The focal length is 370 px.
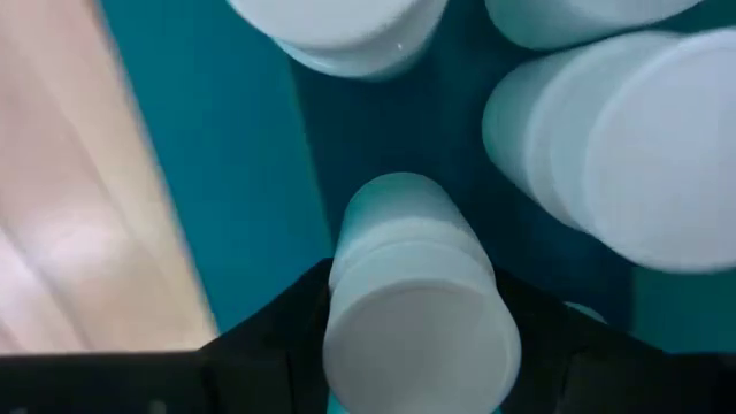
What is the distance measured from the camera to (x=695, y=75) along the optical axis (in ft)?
0.161

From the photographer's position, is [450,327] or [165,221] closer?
[450,327]

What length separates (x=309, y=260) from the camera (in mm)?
142

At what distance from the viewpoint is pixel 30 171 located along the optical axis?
147 mm

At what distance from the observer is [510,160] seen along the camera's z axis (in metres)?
0.090

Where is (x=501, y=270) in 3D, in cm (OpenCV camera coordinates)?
(3.4, 1.6, 9.7)

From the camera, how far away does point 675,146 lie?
5.2 centimetres

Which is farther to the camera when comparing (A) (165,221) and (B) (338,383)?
(A) (165,221)

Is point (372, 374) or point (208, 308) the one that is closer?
point (372, 374)

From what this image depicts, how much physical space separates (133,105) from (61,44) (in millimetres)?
31

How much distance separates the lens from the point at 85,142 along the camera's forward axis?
0.141m

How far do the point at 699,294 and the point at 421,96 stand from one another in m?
0.122

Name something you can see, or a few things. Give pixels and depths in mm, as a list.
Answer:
- teal floor (230, 150): 133 mm

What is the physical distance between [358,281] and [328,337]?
11mm

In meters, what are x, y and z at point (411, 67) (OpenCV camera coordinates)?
(0.012, -0.043, 0.110)

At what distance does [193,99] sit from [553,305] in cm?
12.6

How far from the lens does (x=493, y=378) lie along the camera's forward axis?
0.069 metres

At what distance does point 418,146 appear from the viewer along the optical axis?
0.409ft
